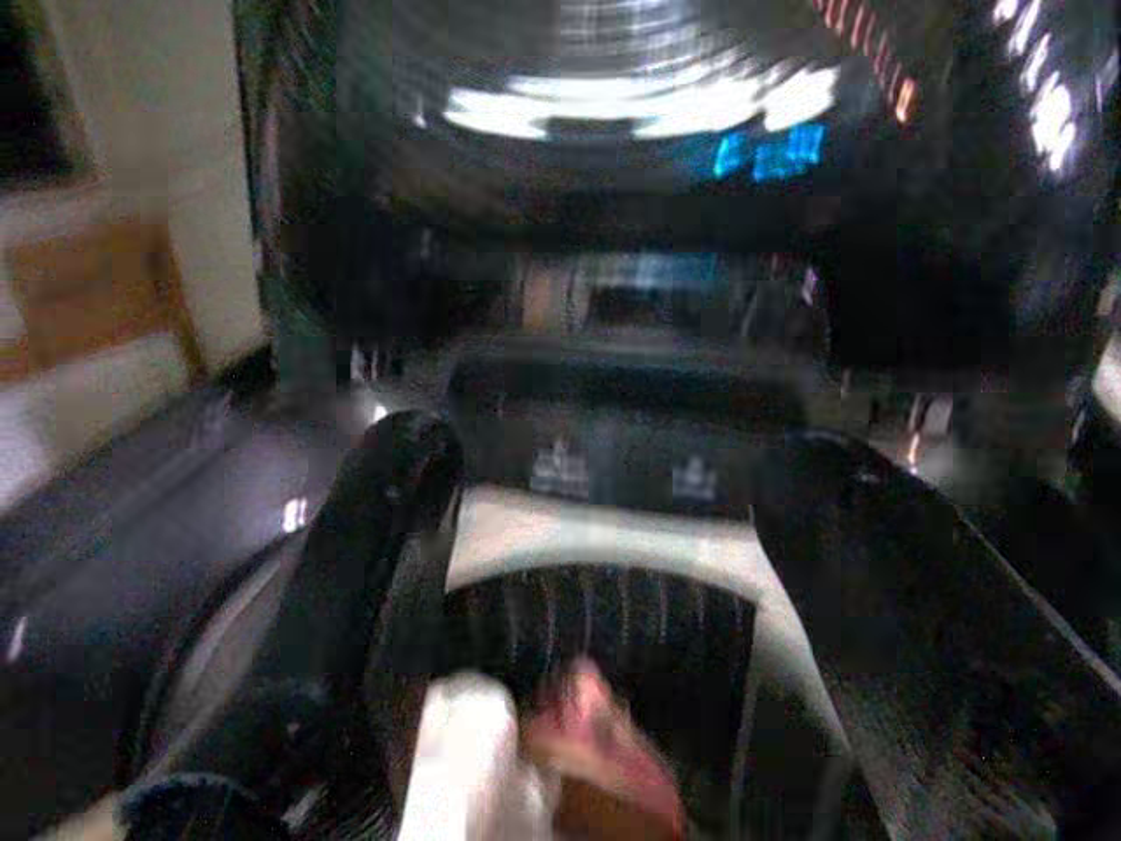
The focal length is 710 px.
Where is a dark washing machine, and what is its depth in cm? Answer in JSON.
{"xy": [452, 473], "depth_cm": 9.4}
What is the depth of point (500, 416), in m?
0.438
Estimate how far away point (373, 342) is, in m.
0.439
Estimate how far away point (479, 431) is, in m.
0.449
